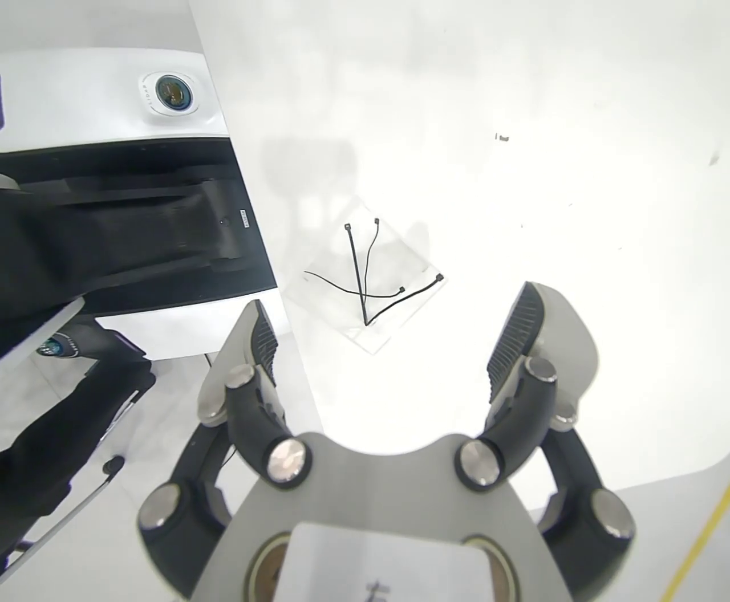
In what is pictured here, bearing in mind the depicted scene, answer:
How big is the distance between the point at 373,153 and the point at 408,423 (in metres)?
0.296

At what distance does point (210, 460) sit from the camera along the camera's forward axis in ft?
0.240

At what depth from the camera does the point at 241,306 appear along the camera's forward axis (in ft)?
1.830

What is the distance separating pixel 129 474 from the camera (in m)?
1.093

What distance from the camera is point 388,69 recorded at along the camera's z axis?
18.5cm

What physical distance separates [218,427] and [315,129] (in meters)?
0.198

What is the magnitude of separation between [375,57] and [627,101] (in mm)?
207

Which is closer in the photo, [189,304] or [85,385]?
[189,304]

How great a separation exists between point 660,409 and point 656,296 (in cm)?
18.0

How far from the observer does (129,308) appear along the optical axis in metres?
0.515

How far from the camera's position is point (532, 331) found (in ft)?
0.287

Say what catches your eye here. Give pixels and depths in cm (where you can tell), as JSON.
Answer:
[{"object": "small clear square sheet", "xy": [399, 250]}, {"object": "white table", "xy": [512, 170], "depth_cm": 21.9}]

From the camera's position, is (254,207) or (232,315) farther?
(232,315)

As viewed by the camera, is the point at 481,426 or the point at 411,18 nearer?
the point at 411,18

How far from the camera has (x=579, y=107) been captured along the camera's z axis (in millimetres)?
207

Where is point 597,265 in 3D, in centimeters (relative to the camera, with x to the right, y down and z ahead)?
(21.5, -1.6, 25.8)

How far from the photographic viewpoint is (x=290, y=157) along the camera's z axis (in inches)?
7.77

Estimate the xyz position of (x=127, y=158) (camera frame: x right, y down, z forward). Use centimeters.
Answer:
(-46.7, -22.3, 45.8)
